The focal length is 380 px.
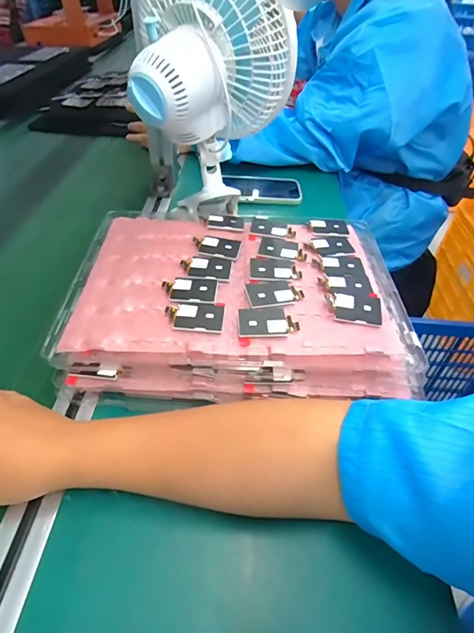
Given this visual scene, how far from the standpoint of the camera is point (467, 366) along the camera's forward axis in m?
1.073

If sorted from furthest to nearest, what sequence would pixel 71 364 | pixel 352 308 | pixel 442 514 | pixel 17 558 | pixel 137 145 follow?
pixel 137 145 > pixel 352 308 > pixel 71 364 > pixel 17 558 > pixel 442 514

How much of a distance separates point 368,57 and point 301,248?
408 mm

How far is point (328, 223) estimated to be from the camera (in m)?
0.510

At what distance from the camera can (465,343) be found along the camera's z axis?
102.9 cm

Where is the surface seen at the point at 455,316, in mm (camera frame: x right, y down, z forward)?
(807, -1, 1406)

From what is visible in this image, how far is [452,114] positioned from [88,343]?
791mm

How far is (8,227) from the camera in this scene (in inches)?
25.39

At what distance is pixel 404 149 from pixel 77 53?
1.095 meters

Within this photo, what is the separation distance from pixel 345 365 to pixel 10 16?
1982 millimetres

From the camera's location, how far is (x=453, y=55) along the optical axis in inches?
26.93

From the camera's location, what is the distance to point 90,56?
128.0 centimetres

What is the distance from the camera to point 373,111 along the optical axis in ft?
2.186

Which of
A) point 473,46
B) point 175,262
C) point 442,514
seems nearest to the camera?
point 442,514

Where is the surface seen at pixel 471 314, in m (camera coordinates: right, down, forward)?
(0.809, -0.006, 1.318)

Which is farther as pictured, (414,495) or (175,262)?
(175,262)

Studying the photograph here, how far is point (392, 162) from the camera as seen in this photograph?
0.825 metres

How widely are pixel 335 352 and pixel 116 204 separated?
0.474 metres

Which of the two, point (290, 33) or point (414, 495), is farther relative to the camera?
point (290, 33)

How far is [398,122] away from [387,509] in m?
0.669

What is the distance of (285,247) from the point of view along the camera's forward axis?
45.9 cm

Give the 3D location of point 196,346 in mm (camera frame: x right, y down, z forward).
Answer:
(-38, 27, 351)

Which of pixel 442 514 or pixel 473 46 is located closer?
pixel 442 514
